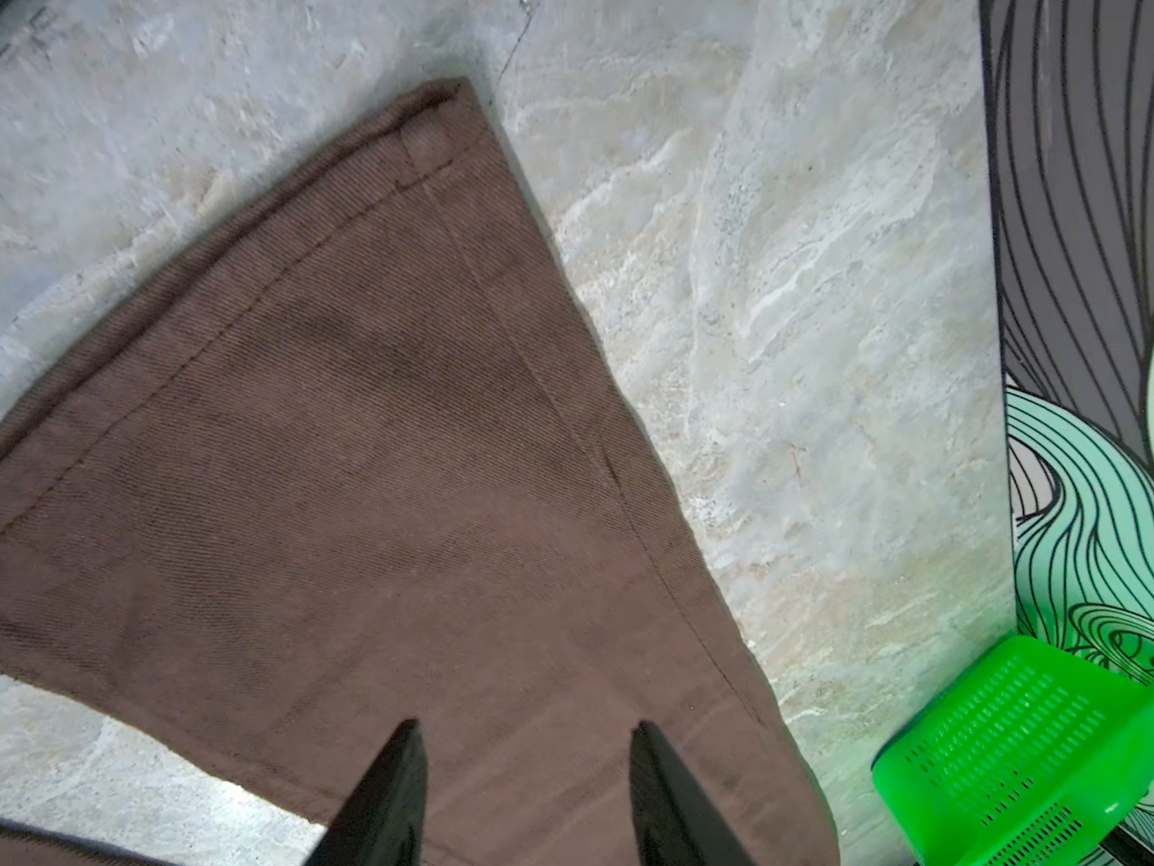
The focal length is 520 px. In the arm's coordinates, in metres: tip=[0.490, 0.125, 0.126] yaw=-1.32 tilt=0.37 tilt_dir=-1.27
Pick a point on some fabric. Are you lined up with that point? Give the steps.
Fabric: at (318, 513)
Spot straight below the gripper: (406, 464)
Error right in the picture ≈ -0.032 m
Error up in the picture ≈ -0.012 m
Picture right, in the arm's axes = (cos(yaw), sin(yaw)) = (cos(-1.32), sin(-1.32)) = (0.248, -0.969)
Picture up, in the arm's axes = (-sin(yaw), cos(yaw)) = (0.969, 0.248)
Move = error right × picture right + error up × picture up = -0.032 × (0.248, -0.969) + (-0.012) × (0.969, 0.248) = (-0.020, 0.028) m
New position = tip + move = (0.490, 0.125) + (-0.020, 0.028) = (0.470, 0.153) m
Length of the move = √((-0.020)² + 0.028²) = 0.034 m
Lined up (within 0.02 m)? 0.034 ≥ 0.02, so no
